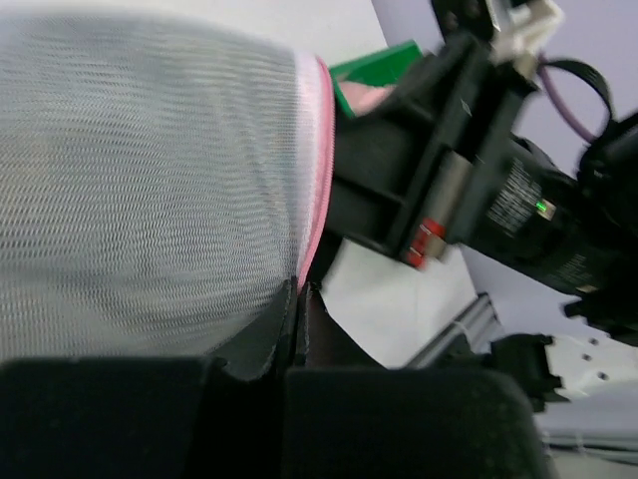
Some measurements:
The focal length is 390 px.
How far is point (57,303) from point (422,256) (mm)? 127 mm
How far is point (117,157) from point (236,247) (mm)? 49 mm
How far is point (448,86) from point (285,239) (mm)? 96 mm
